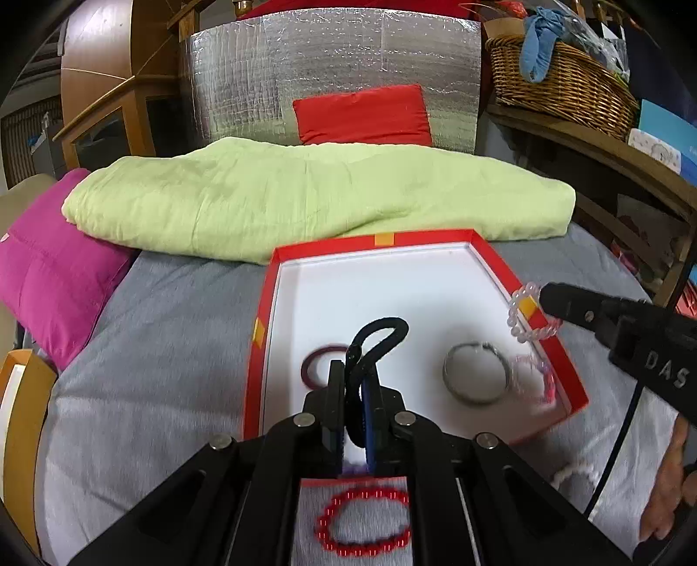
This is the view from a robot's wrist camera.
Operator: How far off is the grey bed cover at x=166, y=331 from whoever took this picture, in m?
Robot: 0.261 meters
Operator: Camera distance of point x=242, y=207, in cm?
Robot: 30.7 centimeters
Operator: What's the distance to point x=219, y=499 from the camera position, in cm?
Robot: 4.7 centimeters
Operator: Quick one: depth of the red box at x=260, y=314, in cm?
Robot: 24.1 centimeters
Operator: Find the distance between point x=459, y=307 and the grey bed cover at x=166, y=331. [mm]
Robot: 331 millimeters
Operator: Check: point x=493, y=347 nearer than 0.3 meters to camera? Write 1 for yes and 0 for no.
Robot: 1
